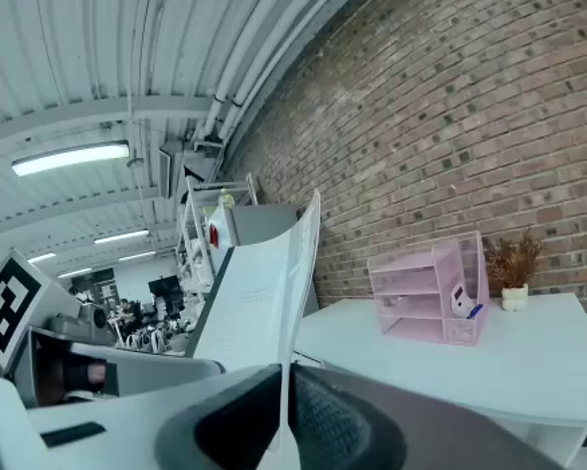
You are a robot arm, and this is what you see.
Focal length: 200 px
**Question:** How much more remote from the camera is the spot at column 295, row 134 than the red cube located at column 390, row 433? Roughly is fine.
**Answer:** I don't see a red cube.

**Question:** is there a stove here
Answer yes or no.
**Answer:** No.

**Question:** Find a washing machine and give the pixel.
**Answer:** This image doesn't seem to have a washing machine in it.

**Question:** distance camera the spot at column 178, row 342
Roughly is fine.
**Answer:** The depth at the spot at column 178, row 342 is 2635 mm.

